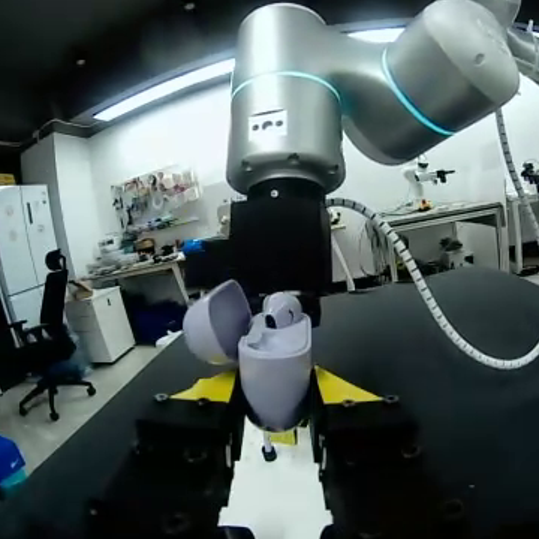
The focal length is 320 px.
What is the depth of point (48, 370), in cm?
176.1
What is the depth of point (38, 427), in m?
1.362
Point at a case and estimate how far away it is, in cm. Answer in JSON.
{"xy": [274, 376], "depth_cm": 9.8}
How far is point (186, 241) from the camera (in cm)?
319.9
